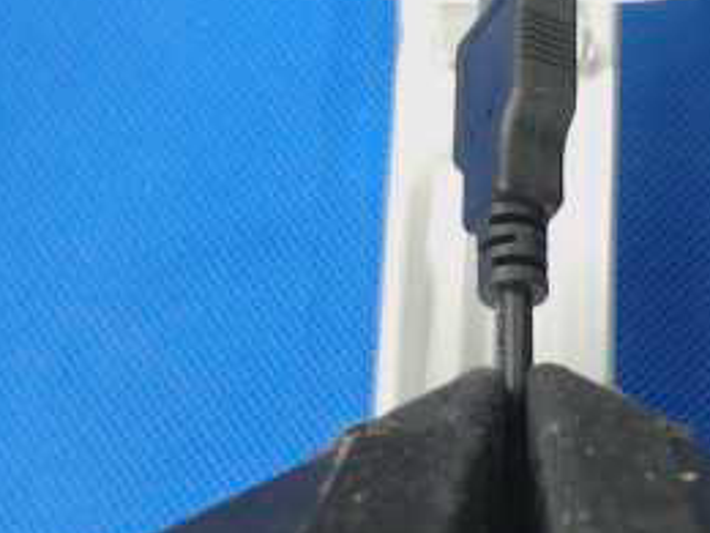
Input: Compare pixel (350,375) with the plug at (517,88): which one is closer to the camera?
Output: The plug at (517,88).
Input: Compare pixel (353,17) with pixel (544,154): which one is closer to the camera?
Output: Pixel (544,154).
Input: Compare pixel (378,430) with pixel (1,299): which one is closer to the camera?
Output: Pixel (378,430).
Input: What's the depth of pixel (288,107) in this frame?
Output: 26.0 cm.
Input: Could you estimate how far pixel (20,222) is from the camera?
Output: 25.4 cm.
